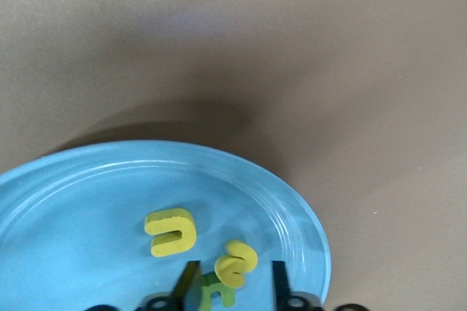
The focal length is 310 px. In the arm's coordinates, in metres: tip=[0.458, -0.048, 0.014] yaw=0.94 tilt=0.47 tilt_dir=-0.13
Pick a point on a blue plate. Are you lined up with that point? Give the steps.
Blue plate: pixel (76, 253)
Where the gripper would land: (233, 267)
Gap right in the picture: about -0.078 m
Gap up in the picture: about 0.020 m
Picture right, in the arm's axes = (cos(yaw), sin(yaw)) = (cos(0.94), sin(0.94)) = (0.590, 0.808)
Picture up, in the arm's axes = (-sin(yaw), cos(yaw)) = (-0.808, 0.590)
Move = gap right * picture right + gap up * picture up = -0.078 * (0.590, 0.808) + 0.020 * (-0.808, 0.590) = (-0.062, -0.051) m
Target = tip + move = (0.458, -0.048) + (-0.062, -0.051) = (0.396, -0.099) m
Distance to move = sqrt((-0.062)^2 + (-0.051)^2) = 0.080 m
Lined up (within 0.02 m)? 0.080 >= 0.02, so no
